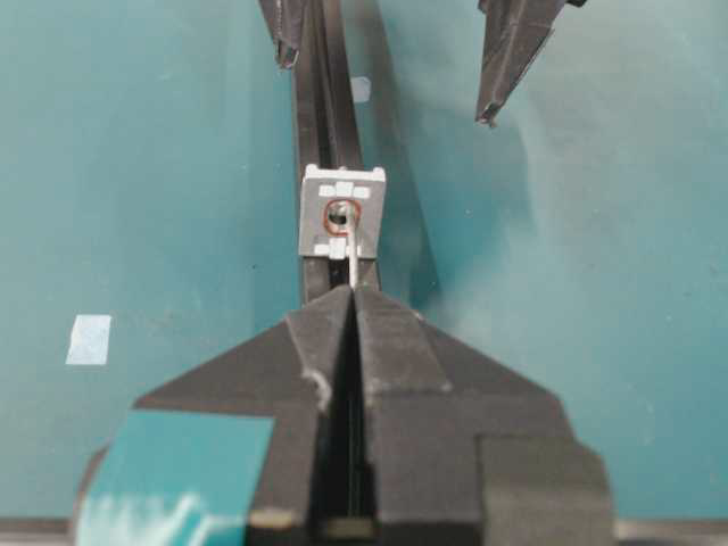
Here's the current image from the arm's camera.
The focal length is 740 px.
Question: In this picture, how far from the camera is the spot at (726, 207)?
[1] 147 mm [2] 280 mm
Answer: [2] 280 mm

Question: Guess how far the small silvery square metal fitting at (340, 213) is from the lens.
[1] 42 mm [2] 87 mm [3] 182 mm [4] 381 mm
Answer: [3] 182 mm

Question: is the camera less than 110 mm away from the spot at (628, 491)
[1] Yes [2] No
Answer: [2] No

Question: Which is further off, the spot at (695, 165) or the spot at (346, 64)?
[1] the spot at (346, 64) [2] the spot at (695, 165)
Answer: [2] the spot at (695, 165)

